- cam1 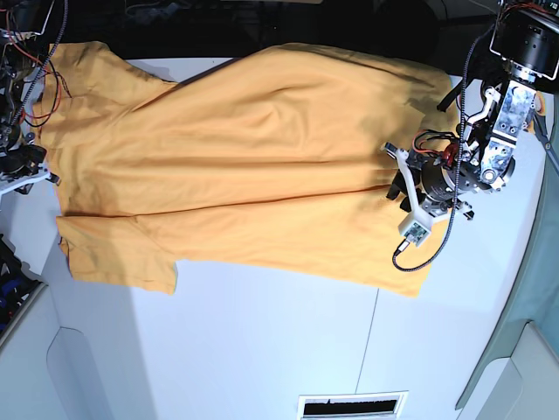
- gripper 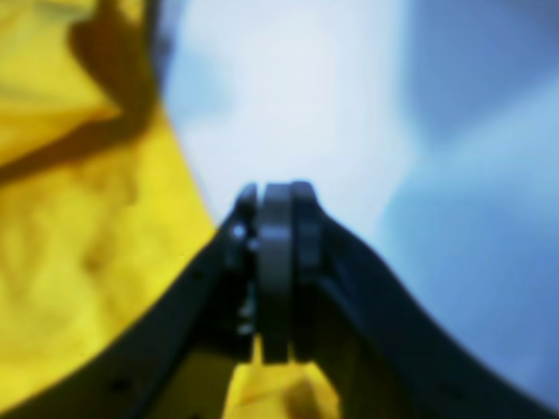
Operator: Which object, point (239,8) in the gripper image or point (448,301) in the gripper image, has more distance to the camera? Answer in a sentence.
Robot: Seen from the camera, of point (239,8) in the gripper image and point (448,301) in the gripper image the further one is point (239,8) in the gripper image.
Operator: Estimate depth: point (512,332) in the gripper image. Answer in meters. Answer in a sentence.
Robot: The distance from the camera to point (512,332) in the gripper image is 0.171 m.
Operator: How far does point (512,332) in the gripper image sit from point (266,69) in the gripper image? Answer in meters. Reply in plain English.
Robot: Straight-line distance, point (266,69) in the gripper image to point (512,332) in the gripper image: 0.153 m.
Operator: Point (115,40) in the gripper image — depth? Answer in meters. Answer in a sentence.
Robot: The range from the camera to point (115,40) in the gripper image is 0.200 m.
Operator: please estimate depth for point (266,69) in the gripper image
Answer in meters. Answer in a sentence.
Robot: The estimated depth of point (266,69) in the gripper image from the camera is 0.196 m.
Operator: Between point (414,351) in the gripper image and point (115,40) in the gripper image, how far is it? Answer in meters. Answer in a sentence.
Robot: The distance of point (115,40) in the gripper image from point (414,351) in the gripper image is about 0.193 m.
